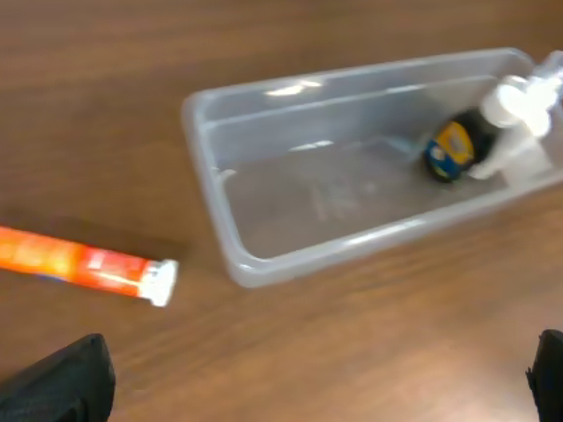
Which sideways direction should the gripper take to stay clear of the orange tube?
A) right
B) left
Answer: A)
Toward the orange tube at pixel (x=55, y=258), how far does the container at pixel (x=285, y=229) need to go in each camera direction: left/right, up/down, forward/back?
A) 6 inches to the right / 1 inch down / 3 inches back
B) 6 inches to the left / 1 inch down / 3 inches back
Answer: B)
Horizontally in the image, which side of the dark bottle is the gripper on?
A) right
B) left
Answer: B)
Does pushing the gripper 6 inches ahead make its fingertips overshoot the dark bottle?
A) Yes
B) No
Answer: B)
Against the container at pixel (x=285, y=229), is the dark bottle down or up in the picture?
A) down
B) up
Answer: B)
